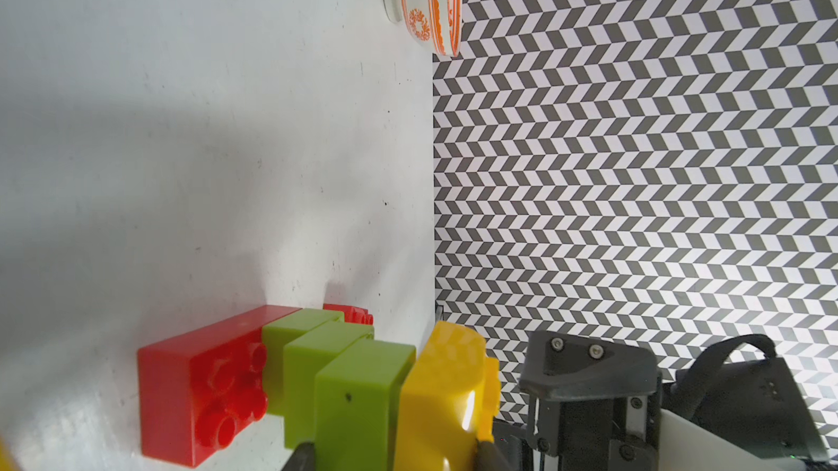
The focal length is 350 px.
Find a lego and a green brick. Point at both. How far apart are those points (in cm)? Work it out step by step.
Lego: pixel (200, 372), depth ≈ 10.3 cm
Green brick: pixel (359, 382), depth ≈ 8.6 cm
Offset in the image plane ≈ 4.7 cm
Depth offset = 10.3 - 8.6 = 1.7 cm
Total distance = sqrt(offset in the image plane^2 + depth offset^2) = sqrt(4.7^2 + 1.7^2) = 5.0 cm
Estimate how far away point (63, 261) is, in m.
0.086
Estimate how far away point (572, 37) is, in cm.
53.2
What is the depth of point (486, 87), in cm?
58.4
